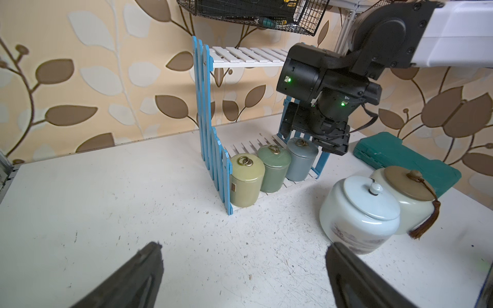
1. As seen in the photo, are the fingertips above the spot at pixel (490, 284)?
Yes.
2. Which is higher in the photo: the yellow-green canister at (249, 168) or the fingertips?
The yellow-green canister at (249, 168) is higher in the photo.
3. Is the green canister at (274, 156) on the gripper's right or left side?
I'm going with right.
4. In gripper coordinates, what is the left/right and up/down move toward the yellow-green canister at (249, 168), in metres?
You'd move 0.006 m right and 0.095 m down.
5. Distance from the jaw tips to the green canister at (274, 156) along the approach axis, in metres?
0.280 m along the approach axis.
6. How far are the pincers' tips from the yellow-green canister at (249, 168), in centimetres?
The gap is 25.3 cm.
